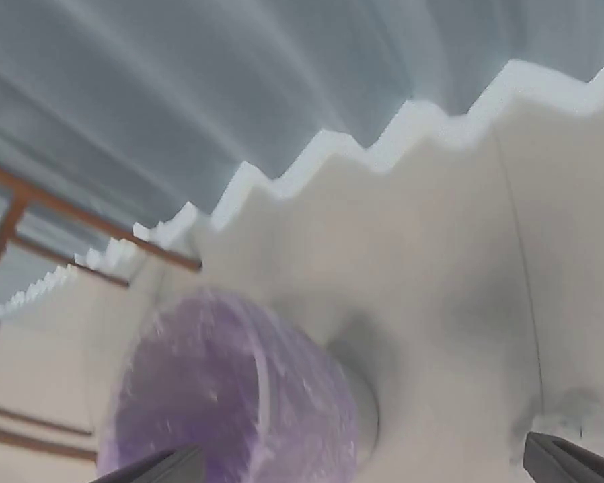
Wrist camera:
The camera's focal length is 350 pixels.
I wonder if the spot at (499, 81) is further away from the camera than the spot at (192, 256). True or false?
False

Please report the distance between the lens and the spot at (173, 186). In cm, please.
72.6 cm

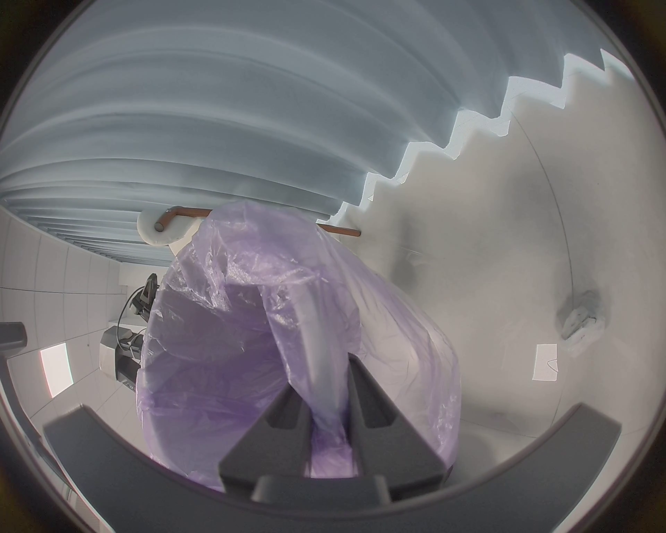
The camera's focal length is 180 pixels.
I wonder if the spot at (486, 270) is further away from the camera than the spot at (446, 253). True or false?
False

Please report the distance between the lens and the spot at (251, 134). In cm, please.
43.2 cm

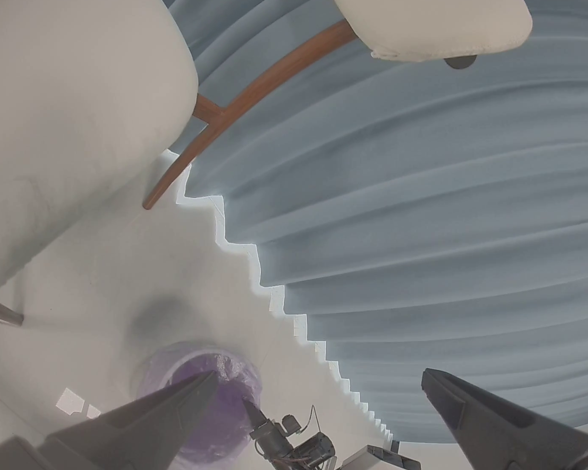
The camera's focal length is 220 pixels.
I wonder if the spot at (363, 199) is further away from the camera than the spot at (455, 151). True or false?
True

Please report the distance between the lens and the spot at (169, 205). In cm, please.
61.3 cm

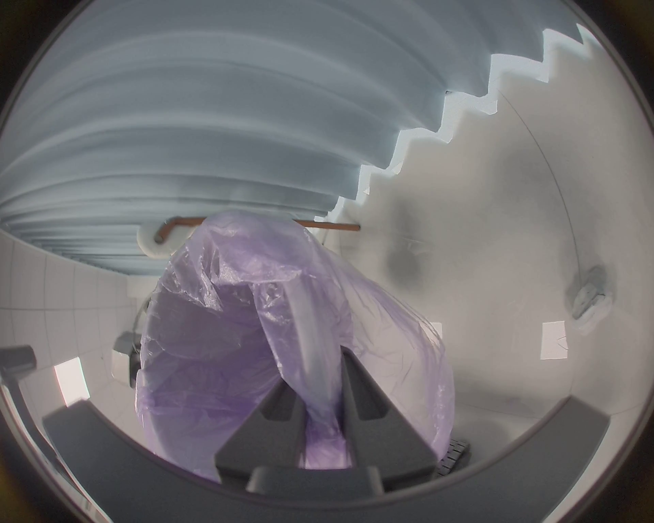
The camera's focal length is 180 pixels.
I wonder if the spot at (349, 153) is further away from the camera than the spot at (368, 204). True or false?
False

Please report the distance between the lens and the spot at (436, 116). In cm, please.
33.7 cm

